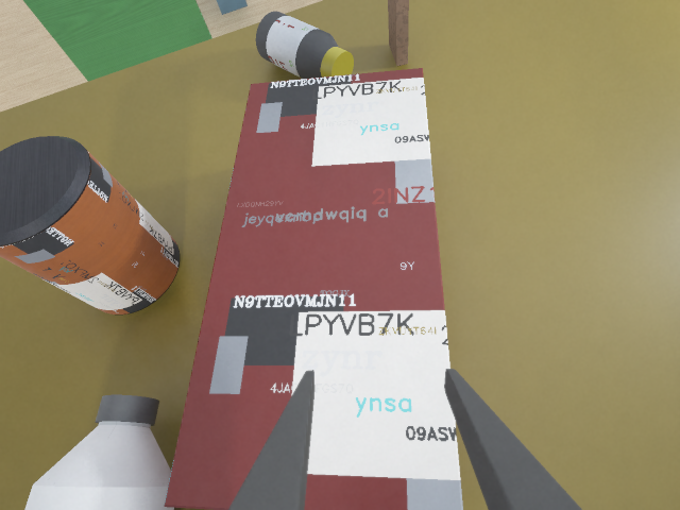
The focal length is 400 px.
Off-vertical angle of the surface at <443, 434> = 90°
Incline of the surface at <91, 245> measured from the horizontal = 90°
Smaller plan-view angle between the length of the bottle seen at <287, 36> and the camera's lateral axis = 42°
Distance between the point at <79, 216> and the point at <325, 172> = 13 centimetres
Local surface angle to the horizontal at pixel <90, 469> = 39°
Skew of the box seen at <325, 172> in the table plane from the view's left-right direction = 88°
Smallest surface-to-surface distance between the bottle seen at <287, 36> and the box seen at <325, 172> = 7 centimetres
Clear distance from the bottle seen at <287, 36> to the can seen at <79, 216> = 18 centimetres
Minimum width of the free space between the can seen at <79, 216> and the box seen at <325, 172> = 7 centimetres
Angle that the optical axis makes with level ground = 61°
